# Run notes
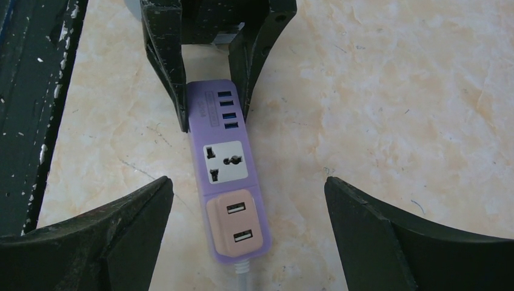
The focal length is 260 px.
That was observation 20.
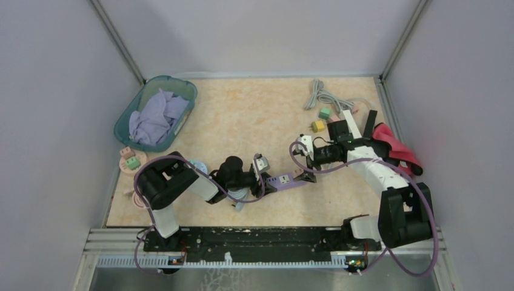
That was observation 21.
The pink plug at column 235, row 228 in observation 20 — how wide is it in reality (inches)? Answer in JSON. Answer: {"estimate_in": 1.5}
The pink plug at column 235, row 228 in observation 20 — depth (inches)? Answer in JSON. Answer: {"estimate_in": 8.0}
